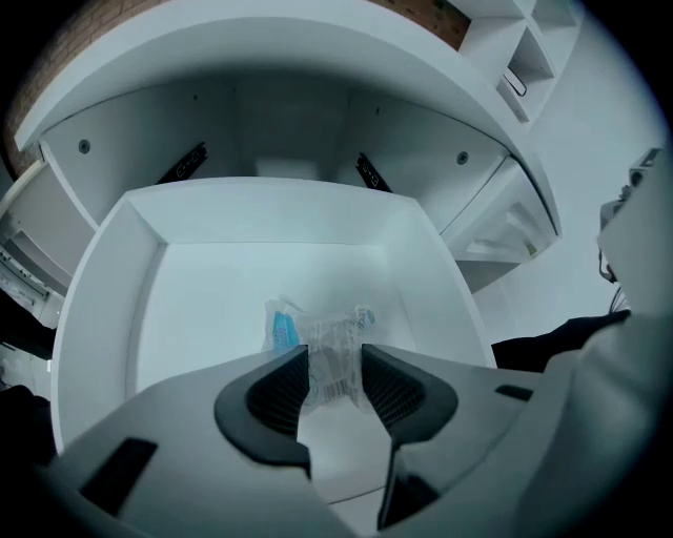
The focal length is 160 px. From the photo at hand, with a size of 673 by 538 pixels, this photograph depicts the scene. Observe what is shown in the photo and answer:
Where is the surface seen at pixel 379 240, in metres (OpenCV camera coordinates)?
(0.058, -0.039, 0.213)

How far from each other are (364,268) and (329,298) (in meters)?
0.060

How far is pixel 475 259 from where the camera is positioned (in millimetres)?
249

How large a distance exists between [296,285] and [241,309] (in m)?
0.068

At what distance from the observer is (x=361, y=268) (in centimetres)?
19.9

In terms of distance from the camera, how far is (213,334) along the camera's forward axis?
0.139 m

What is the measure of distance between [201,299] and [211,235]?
0.267 feet

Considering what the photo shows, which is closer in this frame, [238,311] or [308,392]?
[308,392]

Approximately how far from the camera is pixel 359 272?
196 millimetres

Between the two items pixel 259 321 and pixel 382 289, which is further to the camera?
pixel 382 289

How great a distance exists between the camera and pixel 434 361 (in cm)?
7.0

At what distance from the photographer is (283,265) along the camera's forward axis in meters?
0.185

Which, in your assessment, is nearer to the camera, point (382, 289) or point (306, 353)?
point (306, 353)

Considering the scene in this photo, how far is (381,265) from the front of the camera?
207mm

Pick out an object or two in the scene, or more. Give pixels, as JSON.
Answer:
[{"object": "clear plastic wrapper", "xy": [315, 334]}, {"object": "open white desk drawer", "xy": [105, 305]}]

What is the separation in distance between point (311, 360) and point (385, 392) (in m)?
0.057

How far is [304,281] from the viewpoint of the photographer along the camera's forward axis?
180mm

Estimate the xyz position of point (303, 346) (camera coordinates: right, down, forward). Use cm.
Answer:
(-2.5, 5.7, 10.9)
